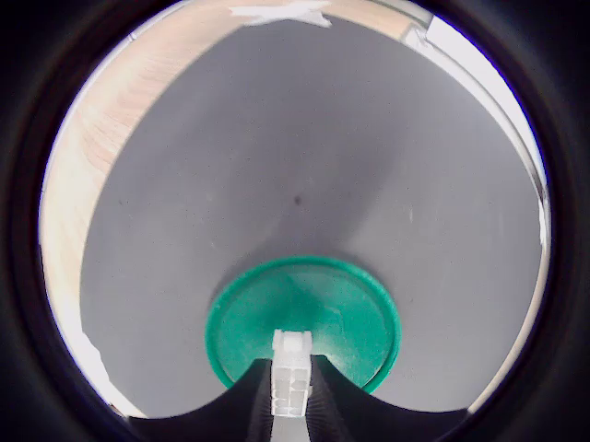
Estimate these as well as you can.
Q: Say the depth of the green lid. Give it in inches.
A: approx. 4.1 in
Q: What depth would a depth sensor at the camera report for point <397, 202> in inches?
A: approx. 4.3 in
Q: Length of the straight line joining point <473, 332> and point <166, 79> in inches?
A: approx. 10.4 in
